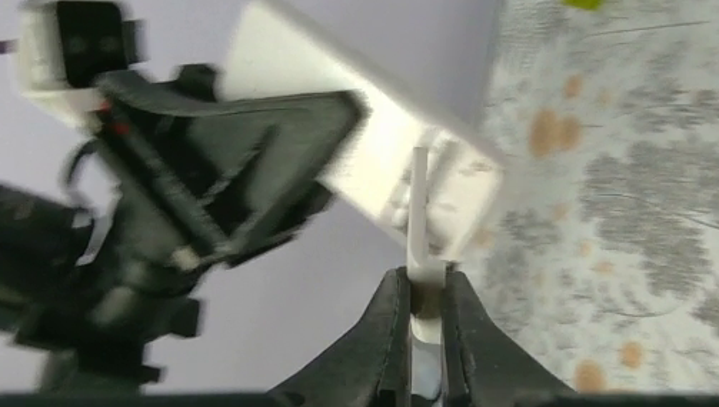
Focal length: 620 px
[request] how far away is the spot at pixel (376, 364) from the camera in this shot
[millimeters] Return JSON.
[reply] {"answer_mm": 88}
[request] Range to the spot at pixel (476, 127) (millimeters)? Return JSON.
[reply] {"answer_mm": 664}
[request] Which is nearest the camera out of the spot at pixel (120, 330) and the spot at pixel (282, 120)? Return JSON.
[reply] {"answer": "spot at pixel (282, 120)"}
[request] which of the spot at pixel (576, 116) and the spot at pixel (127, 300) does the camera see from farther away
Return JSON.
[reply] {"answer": "spot at pixel (576, 116)"}
